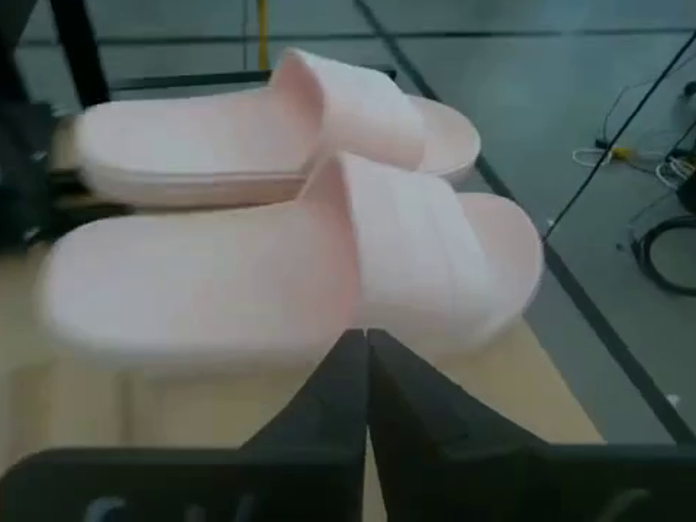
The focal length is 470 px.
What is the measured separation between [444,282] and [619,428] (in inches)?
54.53

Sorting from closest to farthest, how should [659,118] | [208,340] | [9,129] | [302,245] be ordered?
[208,340], [302,245], [9,129], [659,118]

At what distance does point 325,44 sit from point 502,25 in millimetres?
1157

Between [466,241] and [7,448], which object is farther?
[7,448]

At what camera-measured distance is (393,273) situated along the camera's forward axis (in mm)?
205

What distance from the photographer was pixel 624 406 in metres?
1.358

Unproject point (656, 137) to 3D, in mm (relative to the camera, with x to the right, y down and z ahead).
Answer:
(1426, -575, 2222)

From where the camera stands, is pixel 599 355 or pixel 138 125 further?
pixel 599 355

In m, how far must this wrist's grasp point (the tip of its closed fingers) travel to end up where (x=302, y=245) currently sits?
0.132

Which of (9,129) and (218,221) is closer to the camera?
(218,221)

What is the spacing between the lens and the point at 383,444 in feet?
0.284

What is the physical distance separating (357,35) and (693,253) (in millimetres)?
1905

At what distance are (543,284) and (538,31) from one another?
2019 millimetres

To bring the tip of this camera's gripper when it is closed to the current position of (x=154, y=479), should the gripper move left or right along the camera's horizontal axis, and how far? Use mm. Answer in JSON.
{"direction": "left", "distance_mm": 20}

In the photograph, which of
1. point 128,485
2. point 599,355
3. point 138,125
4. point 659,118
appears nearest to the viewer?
point 128,485

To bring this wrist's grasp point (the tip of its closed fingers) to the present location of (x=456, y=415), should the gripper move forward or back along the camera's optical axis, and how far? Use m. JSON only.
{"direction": "back", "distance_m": 0.044}

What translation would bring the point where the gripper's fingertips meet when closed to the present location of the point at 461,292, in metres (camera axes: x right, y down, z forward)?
(0.045, -0.005, 0.103)

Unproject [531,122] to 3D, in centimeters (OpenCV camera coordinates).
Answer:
(85.8, -65.0, 223.3)

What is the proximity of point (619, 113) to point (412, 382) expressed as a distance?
9.046 feet

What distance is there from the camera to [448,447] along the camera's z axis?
0.192ft

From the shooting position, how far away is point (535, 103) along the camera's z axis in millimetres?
2343

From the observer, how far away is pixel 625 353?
147.0cm

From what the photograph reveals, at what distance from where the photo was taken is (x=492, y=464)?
1.84 inches

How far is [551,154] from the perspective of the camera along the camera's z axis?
6.836ft

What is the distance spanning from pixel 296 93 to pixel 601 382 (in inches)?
56.19

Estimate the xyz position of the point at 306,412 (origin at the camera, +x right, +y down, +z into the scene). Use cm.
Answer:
(-0.6, 2.1, 6.5)

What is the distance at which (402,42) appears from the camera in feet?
8.508
